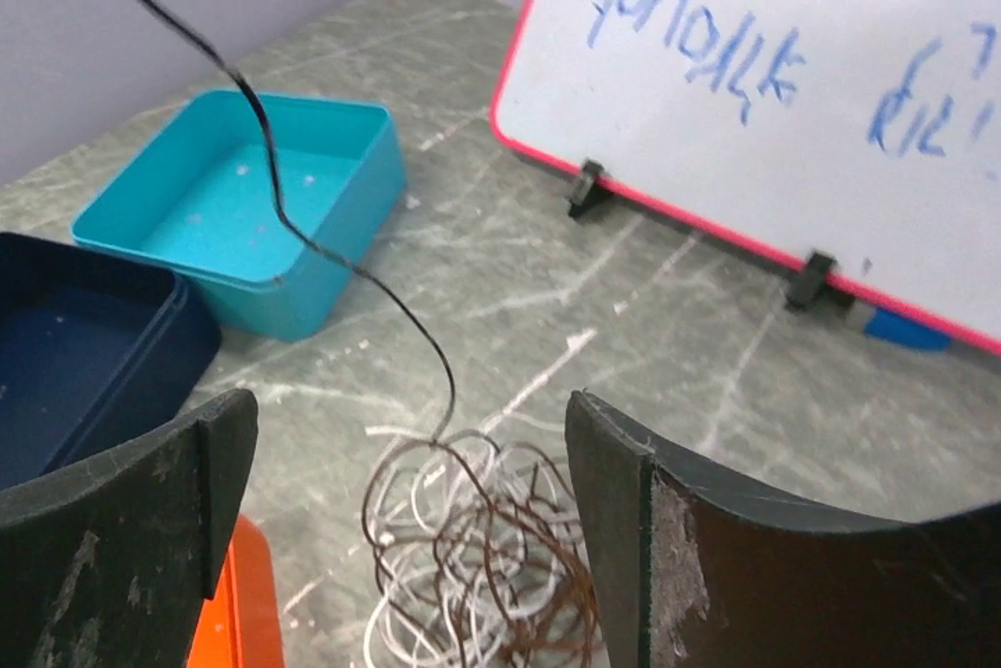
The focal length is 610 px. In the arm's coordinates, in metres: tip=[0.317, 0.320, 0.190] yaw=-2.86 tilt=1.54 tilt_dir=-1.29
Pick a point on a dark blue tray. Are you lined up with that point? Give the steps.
Dark blue tray: at (42, 358)
Where the gripper would land if lowered straight down: (466, 603)
Gap right in the picture: about -0.293 m
Gap up in the picture: about 0.169 m
Picture right, in the arm's axes = (cos(yaw), sin(yaw)) = (cos(-2.86), sin(-2.86)) = (-0.961, -0.278)
Picture up, in the arm's axes = (-sin(yaw), cos(yaw)) = (0.278, -0.961)
Move = gap right * picture right + gap up * picture up = -0.293 * (-0.961, -0.278) + 0.169 * (0.278, -0.961) = (0.329, -0.081) m
Target = tip + move = (0.317, 0.320) + (0.329, -0.081) = (0.646, 0.239) m
Length of the move = sqrt(0.329^2 + (-0.081)^2) = 0.339 m
Lined up (within 0.02 m)? 0.339 >= 0.02, so no
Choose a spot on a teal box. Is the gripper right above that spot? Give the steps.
Teal box: at (181, 216)
Where the gripper would land if lowered straight down: (466, 603)
Gap right in the picture: about -0.222 m
Gap up in the picture: about 0.304 m
Picture right, in the arm's axes = (cos(yaw), sin(yaw)) = (cos(-2.86), sin(-2.86)) = (-0.961, -0.278)
Picture up, in the arm's axes = (-sin(yaw), cos(yaw)) = (0.278, -0.961)
Move = gap right * picture right + gap up * picture up = -0.222 * (-0.961, -0.278) + 0.304 * (0.278, -0.961) = (0.298, -0.230) m
Target = tip + move = (0.317, 0.320) + (0.298, -0.230) = (0.615, 0.090) m
Length of the move = sqrt(0.298^2 + (-0.230)^2) = 0.376 m
Lined up (within 0.02 m)? 0.376 >= 0.02, so no
